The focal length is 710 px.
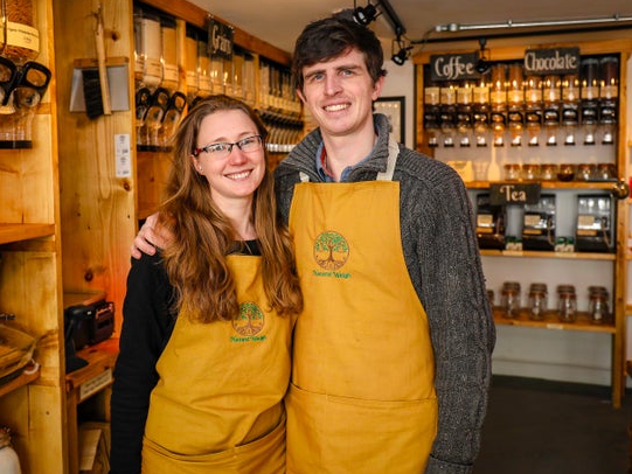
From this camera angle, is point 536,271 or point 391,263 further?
point 536,271

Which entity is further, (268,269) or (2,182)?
(2,182)

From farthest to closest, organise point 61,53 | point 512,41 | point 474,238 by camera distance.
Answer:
point 512,41, point 61,53, point 474,238

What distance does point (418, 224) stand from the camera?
5.50ft

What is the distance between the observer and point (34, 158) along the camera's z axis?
2210 mm

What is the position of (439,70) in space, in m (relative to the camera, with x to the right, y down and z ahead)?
(0.82, -1.11, 4.74)

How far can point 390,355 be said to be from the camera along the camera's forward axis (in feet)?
5.61

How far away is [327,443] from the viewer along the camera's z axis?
1.74 m

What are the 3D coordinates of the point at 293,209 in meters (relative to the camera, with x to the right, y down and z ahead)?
(-0.06, -0.07, 1.86)

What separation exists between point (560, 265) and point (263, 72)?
8.51 feet

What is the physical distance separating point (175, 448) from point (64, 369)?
0.84m

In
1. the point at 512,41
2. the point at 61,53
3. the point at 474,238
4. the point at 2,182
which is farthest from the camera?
the point at 512,41

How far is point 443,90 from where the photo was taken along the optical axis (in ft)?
16.6

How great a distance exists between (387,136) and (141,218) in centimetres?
172

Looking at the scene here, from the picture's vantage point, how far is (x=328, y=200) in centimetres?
178

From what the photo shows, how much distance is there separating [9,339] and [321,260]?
3.53 ft

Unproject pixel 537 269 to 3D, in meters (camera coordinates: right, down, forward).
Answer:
(1.65, 0.24, 5.35)

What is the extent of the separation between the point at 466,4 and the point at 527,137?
174 centimetres

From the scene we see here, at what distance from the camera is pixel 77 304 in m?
2.70

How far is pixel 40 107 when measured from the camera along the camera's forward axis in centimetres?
218

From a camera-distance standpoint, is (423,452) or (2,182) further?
(2,182)

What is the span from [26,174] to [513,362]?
4.23 meters

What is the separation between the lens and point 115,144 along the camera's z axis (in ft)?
9.66
